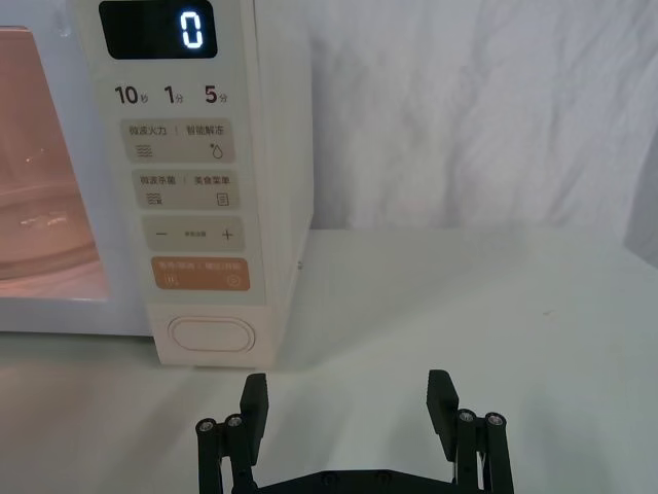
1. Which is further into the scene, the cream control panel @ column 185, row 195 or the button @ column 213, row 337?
button
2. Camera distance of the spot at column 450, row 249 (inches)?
18.2
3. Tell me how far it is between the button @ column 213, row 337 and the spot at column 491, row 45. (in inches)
18.5
